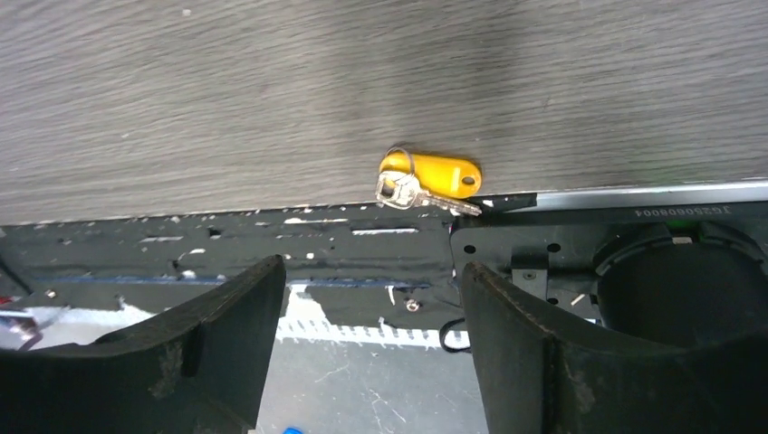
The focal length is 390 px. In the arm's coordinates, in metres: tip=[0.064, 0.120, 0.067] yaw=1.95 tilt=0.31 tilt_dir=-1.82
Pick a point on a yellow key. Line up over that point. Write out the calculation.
Yellow key: pixel (449, 176)
Where the gripper would land: (402, 185)
Error right in the image ≈ 0.022 m
Error up in the image ≈ 0.007 m
Image right, in the arm's axes = (cos(yaw), sin(yaw)) = (cos(1.95), sin(1.95)) = (-0.370, 0.929)
Image up, in the arm's axes = (-sin(yaw), cos(yaw)) = (-0.929, -0.370)
Move = error right × image right + error up × image up = 0.022 × (-0.370, 0.929) + 0.007 × (-0.929, -0.370) = (-0.015, 0.018) m
Target = tip + move = (0.064, 0.120) + (-0.015, 0.018) = (0.049, 0.138) m
Distance to move = √((-0.015)² + 0.018²) = 0.023 m
Lined up already (within 0.02 m)? 0.023 ≥ 0.02, so no
